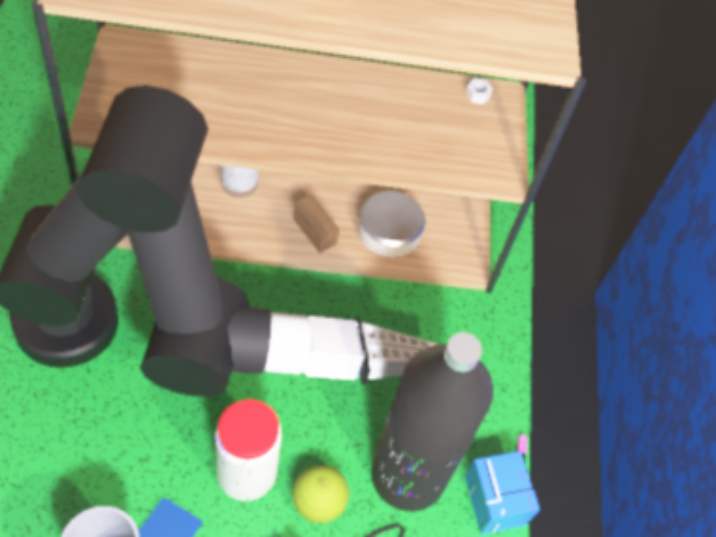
The jar at (247, 449) appears at a camera distance of ninety-seven centimetres.
Measured from the camera, the box at (502, 492) is one hundred five centimetres away.
The image puts the bottle at (432, 423) at a depth of eighty-nine centimetres.
Ranking the point at (375, 308) and the point at (436, 455) by depth, the farther comes out as the point at (375, 308).
The point at (585, 257) lies at roughly two hundred twenty-three centimetres from the camera.
The distance from the camera to the point at (383, 387) is one hundred sixteen centimetres.
